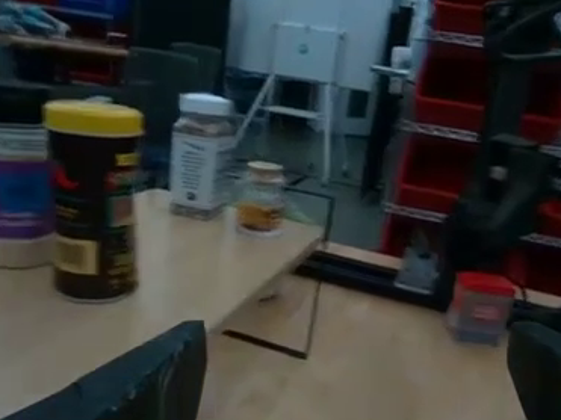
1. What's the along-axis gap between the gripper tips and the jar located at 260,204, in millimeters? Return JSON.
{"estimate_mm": 313}
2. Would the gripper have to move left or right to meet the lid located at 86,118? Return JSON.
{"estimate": "left"}
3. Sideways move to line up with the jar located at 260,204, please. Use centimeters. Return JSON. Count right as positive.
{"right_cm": -5.9}
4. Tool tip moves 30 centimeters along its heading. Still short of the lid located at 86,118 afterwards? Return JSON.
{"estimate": false}
